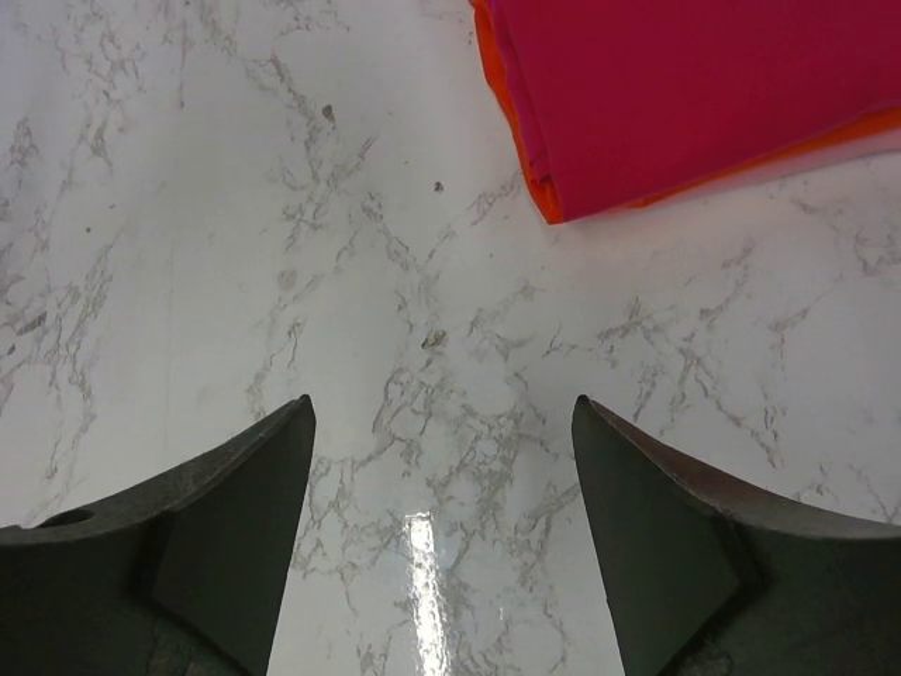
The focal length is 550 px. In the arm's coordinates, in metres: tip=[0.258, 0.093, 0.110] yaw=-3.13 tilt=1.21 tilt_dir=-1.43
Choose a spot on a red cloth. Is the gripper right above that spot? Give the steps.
Red cloth: pixel (652, 95)
Going straight down, the gripper lands at: (517, 455)
Error right in the picture ≈ 0.071 m
Error up in the picture ≈ 0.130 m
Picture right, in the arm's axes = (cos(yaw), sin(yaw)) = (cos(-3.13), sin(-3.13)) = (-1.000, -0.012)
Picture up, in the arm's axes = (-sin(yaw), cos(yaw)) = (0.012, -1.000)
Move = error right × picture right + error up × picture up = 0.071 × (-1.000, -0.012) + 0.130 × (0.012, -1.000) = (-0.069, -0.131) m
New position = tip + move = (0.258, 0.093) + (-0.069, -0.131) = (0.189, -0.038) m
Distance to move = √((-0.069)² + (-0.131)²) = 0.148 m
Lined up (within 0.02 m)? 0.148 ≥ 0.02, so no
